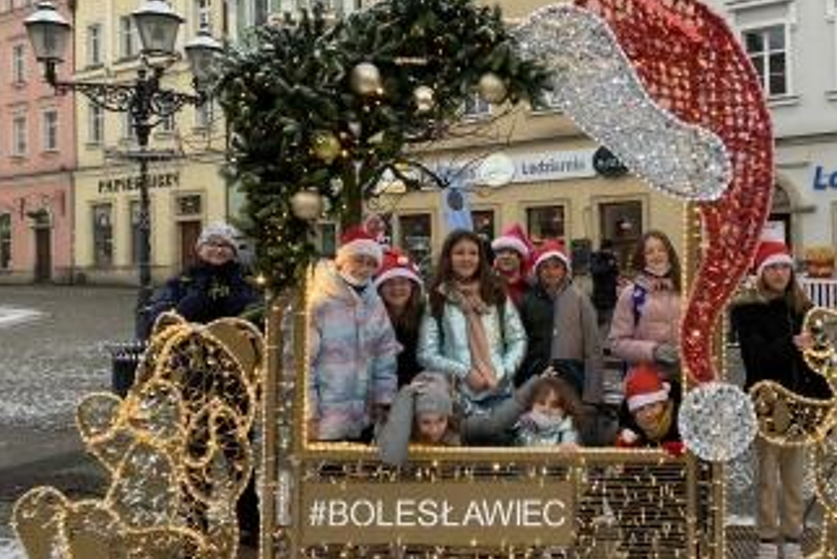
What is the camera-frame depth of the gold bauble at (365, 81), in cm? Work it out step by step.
Opposite edges: (367, 61), (367, 96)
Real size across the view ≈ 14.8 cm
Apparent size = 96 - 61 = 35 px
Focal length ≈ 1090 px
Depth = focal length · real size / apparent size = 1090 · 14.8 / 35 = 460.9 cm
